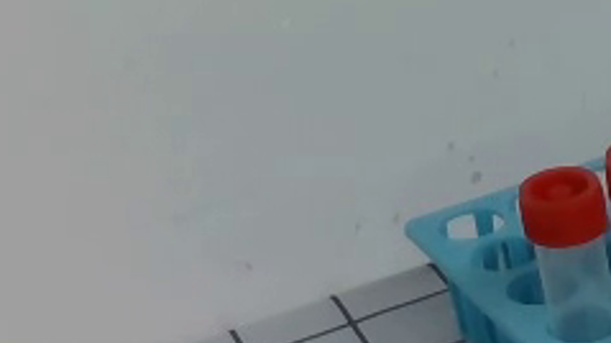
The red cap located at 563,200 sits 0.498m from the camera.
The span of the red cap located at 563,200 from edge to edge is 0.026m.
